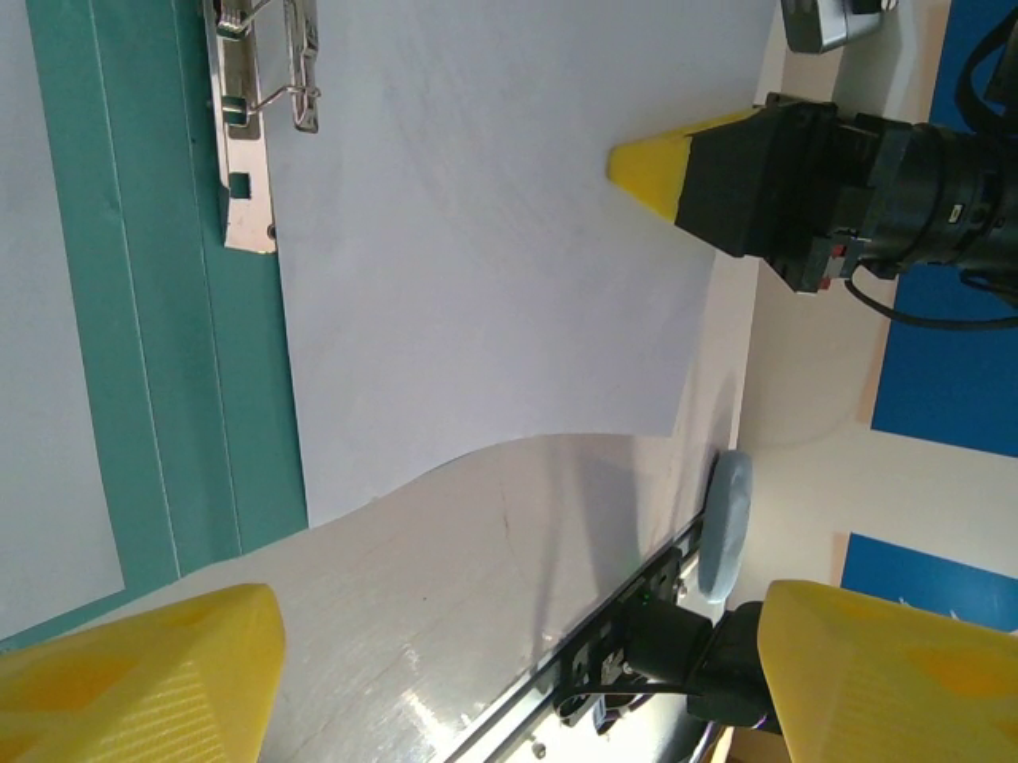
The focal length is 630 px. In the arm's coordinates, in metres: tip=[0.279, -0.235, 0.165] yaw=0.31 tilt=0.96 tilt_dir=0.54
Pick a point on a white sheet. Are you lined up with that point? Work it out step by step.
White sheet: at (482, 294)
Going straight down, the gripper lands at: (103, 431)
Error right in the picture ≈ 0.165 m
Error up in the picture ≈ 0.021 m
Picture right, in the arm's axes = (cos(yaw), sin(yaw)) = (cos(0.31), sin(0.31)) = (0.952, 0.305)
Picture up, in the arm's axes = (-sin(yaw), cos(yaw)) = (-0.305, 0.952)
Move = error right * picture right + error up * picture up = 0.165 * (0.952, 0.305) + 0.021 * (-0.305, 0.952) = (0.151, 0.070) m
Target = tip + move = (0.279, -0.235) + (0.151, 0.070) = (0.430, -0.165) m
Distance to move = sqrt(0.151^2 + 0.070^2) = 0.166 m
Lined up (within 0.02 m)? 0.166 >= 0.02, so no
